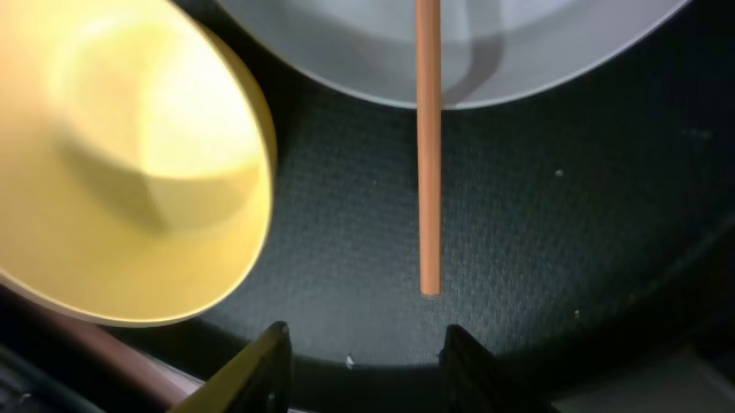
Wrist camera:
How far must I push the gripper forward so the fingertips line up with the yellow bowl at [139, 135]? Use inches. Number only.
3.1
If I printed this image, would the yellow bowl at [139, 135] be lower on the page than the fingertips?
no
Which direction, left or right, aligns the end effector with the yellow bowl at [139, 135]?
left
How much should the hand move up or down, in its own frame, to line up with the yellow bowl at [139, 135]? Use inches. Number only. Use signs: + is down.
-1.3
